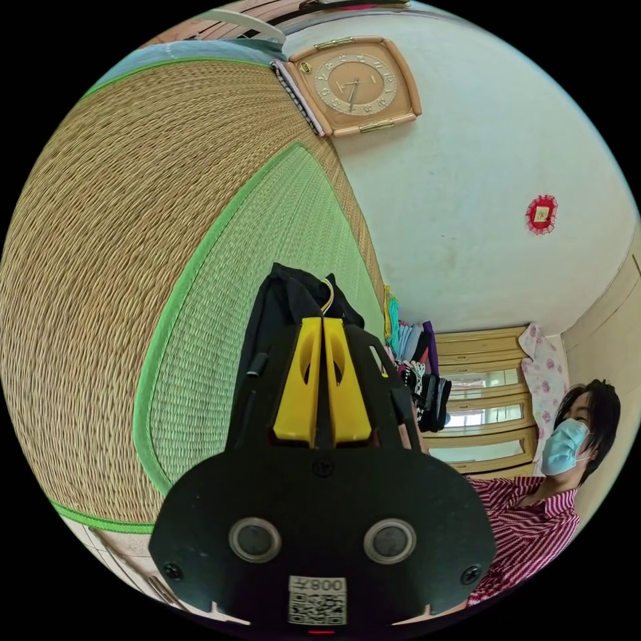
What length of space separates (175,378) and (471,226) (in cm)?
97.8

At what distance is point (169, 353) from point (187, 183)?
0.133 m

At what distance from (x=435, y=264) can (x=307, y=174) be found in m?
0.818

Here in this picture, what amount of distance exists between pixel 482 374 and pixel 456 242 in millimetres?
1137

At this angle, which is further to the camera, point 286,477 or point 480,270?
point 480,270

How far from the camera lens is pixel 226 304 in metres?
0.142

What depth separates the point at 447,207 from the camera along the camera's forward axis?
0.538 metres

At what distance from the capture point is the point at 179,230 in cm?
10.2

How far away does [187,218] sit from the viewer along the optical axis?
4.19 inches

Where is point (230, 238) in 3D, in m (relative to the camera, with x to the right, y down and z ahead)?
(-0.082, -0.078, 0.145)

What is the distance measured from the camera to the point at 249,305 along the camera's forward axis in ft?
0.547

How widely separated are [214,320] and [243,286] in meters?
0.045

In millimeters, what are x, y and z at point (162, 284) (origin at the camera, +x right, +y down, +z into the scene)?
(-104, -27, 94)

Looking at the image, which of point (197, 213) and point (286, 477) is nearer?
point (286, 477)

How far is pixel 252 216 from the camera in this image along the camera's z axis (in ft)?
0.556

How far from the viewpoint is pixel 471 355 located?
1.242m

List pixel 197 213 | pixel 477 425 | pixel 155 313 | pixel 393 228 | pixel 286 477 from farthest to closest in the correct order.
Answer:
pixel 477 425
pixel 393 228
pixel 197 213
pixel 155 313
pixel 286 477

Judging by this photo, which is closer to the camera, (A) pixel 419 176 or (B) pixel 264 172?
(B) pixel 264 172

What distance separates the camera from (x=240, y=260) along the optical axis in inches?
6.16

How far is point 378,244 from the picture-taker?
79.7 cm

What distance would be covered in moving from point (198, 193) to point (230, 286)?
8.8 cm

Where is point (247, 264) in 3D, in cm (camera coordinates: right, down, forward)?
(-7.1, -5.9, 16.5)

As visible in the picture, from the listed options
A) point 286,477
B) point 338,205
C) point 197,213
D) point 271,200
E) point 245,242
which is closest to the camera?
point 286,477
